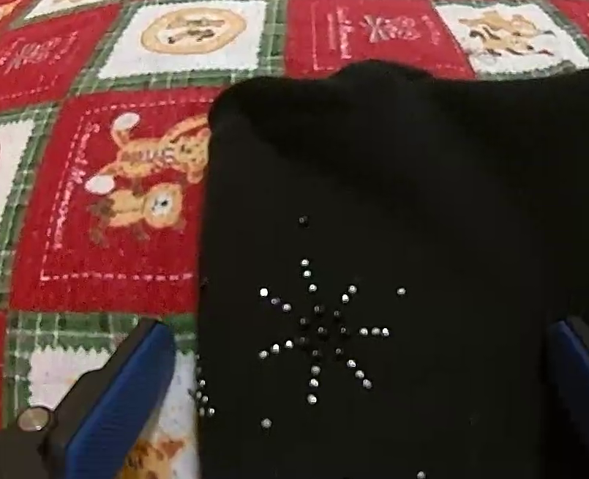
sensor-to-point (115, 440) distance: 8.2 cm
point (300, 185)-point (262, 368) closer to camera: point (262, 368)
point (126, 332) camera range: 12.0 cm
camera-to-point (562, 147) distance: 12.2 cm
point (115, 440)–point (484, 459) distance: 8.1 cm
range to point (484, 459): 8.8 cm
